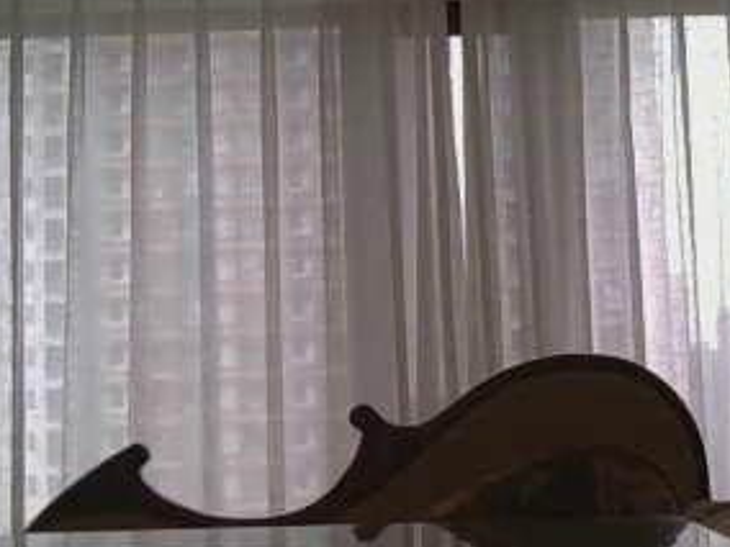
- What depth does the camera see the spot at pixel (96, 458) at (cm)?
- 298.3 cm
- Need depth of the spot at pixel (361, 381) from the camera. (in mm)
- 2972 mm
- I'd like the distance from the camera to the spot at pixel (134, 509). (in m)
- 2.378 m
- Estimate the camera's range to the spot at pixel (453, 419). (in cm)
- 233.6 cm
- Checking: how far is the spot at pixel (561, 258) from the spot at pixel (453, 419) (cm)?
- 85.2 cm
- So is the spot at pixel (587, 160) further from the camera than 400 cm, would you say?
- no
